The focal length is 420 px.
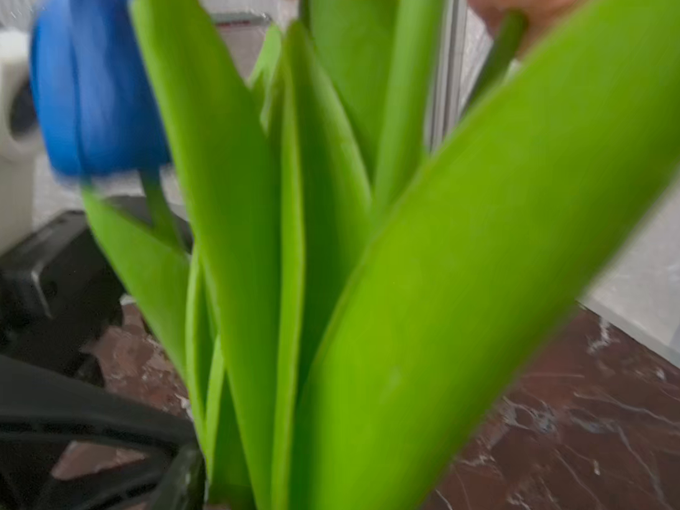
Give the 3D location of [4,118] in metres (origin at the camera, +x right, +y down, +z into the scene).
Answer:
(-0.096, -0.036, 0.104)

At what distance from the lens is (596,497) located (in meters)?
0.37

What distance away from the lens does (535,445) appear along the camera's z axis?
1.341 feet

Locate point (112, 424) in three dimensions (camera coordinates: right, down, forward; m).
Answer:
(-0.060, 0.041, 0.105)

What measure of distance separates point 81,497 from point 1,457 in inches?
0.99

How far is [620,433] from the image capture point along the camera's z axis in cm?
42.1

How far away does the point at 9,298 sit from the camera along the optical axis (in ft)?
0.46

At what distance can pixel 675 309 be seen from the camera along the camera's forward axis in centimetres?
51.6

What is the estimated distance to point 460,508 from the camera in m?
0.36

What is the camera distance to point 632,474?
392 mm

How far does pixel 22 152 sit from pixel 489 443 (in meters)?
0.41

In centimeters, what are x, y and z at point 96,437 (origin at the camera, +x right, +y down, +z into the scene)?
(-6.4, 4.5, 10.5)

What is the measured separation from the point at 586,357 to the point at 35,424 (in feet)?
1.69

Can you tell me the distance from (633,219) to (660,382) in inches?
20.34

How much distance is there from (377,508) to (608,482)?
406mm

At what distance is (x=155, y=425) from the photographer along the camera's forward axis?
11.0 centimetres

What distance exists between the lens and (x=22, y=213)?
144 millimetres
